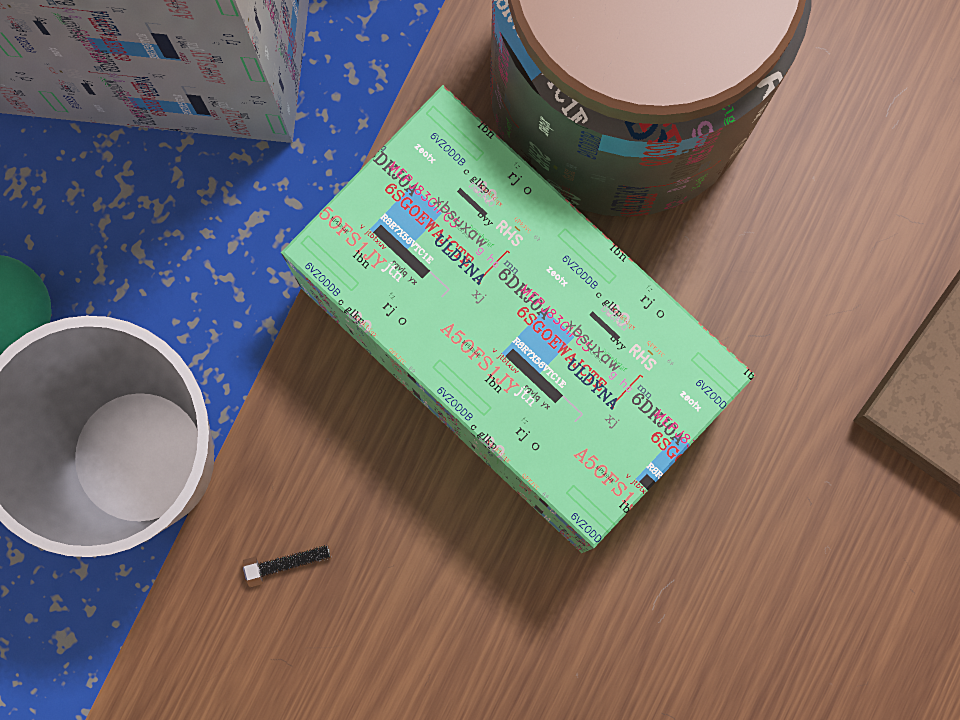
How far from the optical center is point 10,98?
67.6 cm

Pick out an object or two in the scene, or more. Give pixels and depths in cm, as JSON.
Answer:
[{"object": "bolt", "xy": [282, 564], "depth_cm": 67.9}, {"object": "cup", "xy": [98, 437], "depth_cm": 68.5}]

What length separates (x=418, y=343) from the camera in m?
0.618

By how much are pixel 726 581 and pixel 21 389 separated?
0.229m

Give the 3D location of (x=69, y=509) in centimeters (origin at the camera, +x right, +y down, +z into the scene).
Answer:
(-12.4, 4.5, 65.0)

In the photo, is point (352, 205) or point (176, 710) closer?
point (352, 205)

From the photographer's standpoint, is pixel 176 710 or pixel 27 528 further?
pixel 176 710

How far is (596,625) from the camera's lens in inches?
26.88

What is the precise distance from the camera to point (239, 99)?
64.4 centimetres

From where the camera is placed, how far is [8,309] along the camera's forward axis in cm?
66.1

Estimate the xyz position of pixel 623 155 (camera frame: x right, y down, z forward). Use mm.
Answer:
(40, -57, 598)

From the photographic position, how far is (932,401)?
0.670m

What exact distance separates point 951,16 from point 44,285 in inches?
12.07

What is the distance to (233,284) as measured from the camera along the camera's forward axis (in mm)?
695

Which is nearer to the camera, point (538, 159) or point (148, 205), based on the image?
point (538, 159)

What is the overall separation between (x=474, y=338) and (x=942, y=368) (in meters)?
0.155

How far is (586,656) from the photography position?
68.2 centimetres

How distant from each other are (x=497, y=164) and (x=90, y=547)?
16.0 cm
